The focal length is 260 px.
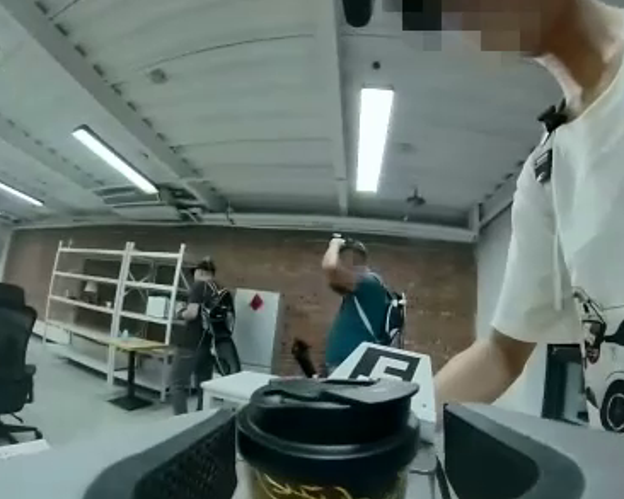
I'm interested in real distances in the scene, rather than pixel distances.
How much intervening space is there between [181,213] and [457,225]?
12.760 ft

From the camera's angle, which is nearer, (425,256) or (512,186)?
(512,186)

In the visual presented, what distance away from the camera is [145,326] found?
129.43 inches

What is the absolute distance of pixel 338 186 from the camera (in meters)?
2.80

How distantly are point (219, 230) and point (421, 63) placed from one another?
128.06 inches

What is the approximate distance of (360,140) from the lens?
72.19 inches

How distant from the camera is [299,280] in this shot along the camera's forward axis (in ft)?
11.18

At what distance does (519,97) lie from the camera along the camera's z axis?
4.518 ft

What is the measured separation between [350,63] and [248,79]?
2.421ft

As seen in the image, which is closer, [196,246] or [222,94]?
[222,94]

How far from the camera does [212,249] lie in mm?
3712

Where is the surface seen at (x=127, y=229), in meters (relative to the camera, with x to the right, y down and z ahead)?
(-3.146, -0.422, 3.978)

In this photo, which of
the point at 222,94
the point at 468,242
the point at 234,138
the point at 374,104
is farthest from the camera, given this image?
the point at 468,242

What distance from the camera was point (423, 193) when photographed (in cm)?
285.5

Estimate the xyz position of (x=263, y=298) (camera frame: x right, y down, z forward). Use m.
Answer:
(-0.550, 0.546, 2.833)

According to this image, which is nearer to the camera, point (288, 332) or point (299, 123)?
point (299, 123)

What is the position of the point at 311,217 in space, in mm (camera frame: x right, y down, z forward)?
(-13, -421, 3338)

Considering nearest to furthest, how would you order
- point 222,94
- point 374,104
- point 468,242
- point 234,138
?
point 374,104, point 222,94, point 234,138, point 468,242

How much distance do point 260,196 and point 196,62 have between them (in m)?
2.05

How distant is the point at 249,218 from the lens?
134.77 inches

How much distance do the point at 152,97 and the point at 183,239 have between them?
7.541 feet

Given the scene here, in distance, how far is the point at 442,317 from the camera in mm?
3014

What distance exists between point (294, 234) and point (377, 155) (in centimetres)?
186.8
